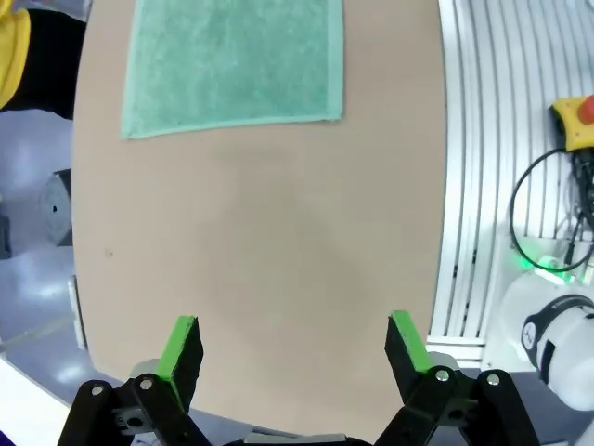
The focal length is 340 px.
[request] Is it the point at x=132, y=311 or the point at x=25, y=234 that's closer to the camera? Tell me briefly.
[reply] The point at x=132, y=311, I think.
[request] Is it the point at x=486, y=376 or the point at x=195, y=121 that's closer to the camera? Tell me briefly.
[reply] The point at x=486, y=376, I think.
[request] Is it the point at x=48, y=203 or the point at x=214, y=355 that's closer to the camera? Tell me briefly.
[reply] The point at x=214, y=355, I think.
